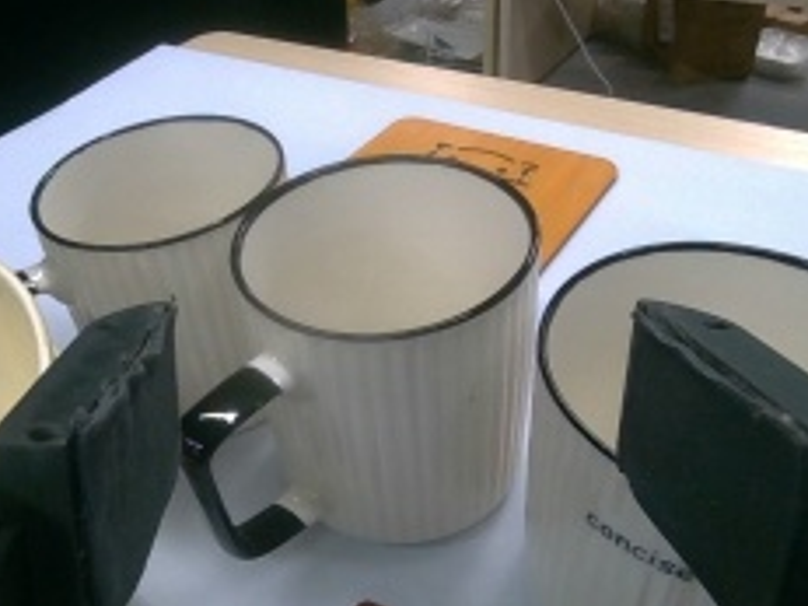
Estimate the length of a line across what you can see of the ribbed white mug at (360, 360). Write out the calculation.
Physical size ≈ 11.8 cm
Endpoints: (354, 534), (367, 163)
Size in the image = √((367 - 354)² + (534 - 163)²) = 371 px
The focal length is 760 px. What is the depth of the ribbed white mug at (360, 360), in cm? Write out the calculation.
Depth = focal length · physical size / size in the image = 760 · 11.8 / 371 = 24.2 cm
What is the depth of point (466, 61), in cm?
200.2
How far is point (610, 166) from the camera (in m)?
0.40
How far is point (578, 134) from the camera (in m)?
0.44
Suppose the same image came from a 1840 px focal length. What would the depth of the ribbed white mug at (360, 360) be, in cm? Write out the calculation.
Depth = focal length · physical size / size in the image = 1840 · 11.8 / 371 = 58.5 cm
